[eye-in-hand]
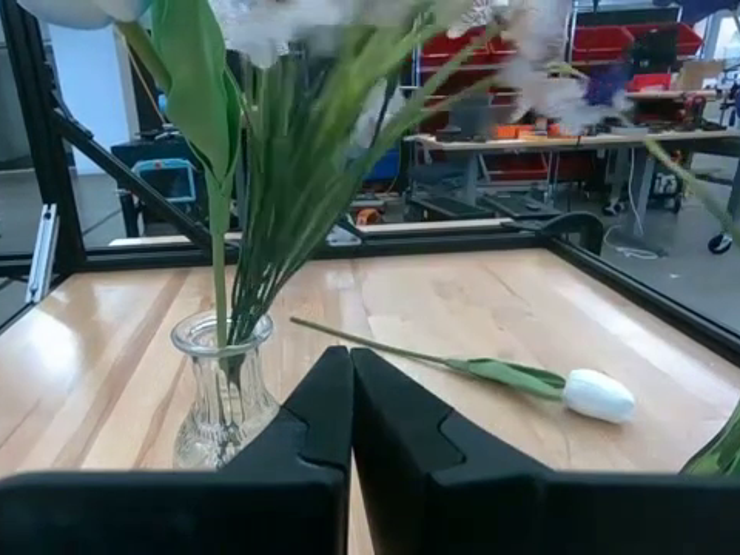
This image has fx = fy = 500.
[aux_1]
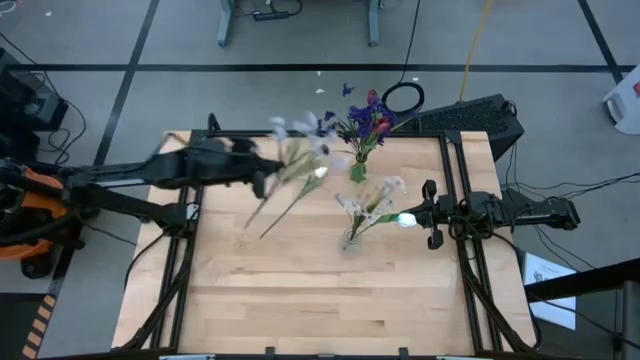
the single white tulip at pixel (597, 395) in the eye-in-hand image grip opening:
32 millimetres
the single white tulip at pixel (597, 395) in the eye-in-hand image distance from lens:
364 millimetres
